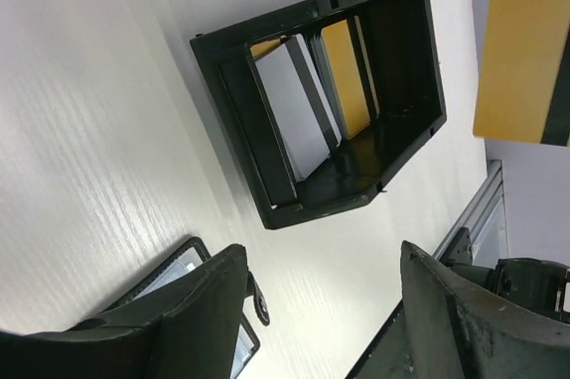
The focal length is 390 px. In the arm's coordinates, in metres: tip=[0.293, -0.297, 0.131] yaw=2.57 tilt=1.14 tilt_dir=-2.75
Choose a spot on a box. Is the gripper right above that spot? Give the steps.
Box: at (335, 190)
Where the gripper would land: (168, 233)
Gap right in the image ≈ 0.085 m
Gap up in the image ≈ 0.024 m
Image right, in the arm's axes = (cos(yaw), sin(yaw)) = (cos(2.57), sin(2.57)) = (-0.841, 0.541)
Image up, in the arm's axes = (-sin(yaw), cos(yaw)) = (-0.541, -0.841)
Move = gap right × image right + gap up × image up = 0.085 × (-0.841, 0.541) + 0.024 × (-0.541, -0.841) = (-0.084, 0.026) m
Goal = tip + move = (0.293, -0.297) + (-0.084, 0.026) = (0.209, -0.271) m
Distance to move = √((-0.084)² + 0.026²) = 0.088 m
Lined up (within 0.02 m)? 0.088 ≥ 0.02, so no
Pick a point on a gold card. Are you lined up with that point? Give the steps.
Gold card: at (528, 54)
Where the gripper would land: (168, 233)
Gap right in the image ≈ 0.089 m
Gap up in the image ≈ 0.087 m
Image right, in the arm's axes = (cos(yaw), sin(yaw)) = (cos(2.57), sin(2.57)) = (-0.841, 0.541)
Image up, in the arm's axes = (-sin(yaw), cos(yaw)) = (-0.541, -0.841)
Move = gap right × image right + gap up × image up = 0.089 × (-0.841, 0.541) + 0.087 × (-0.541, -0.841) = (-0.122, -0.025) m
Goal = tip + move = (0.293, -0.297) + (-0.122, -0.025) = (0.171, -0.322) m
Distance to move = √((-0.122)² + (-0.025)²) = 0.125 m
Lined up (within 0.02 m)? 0.125 ≥ 0.02, so no
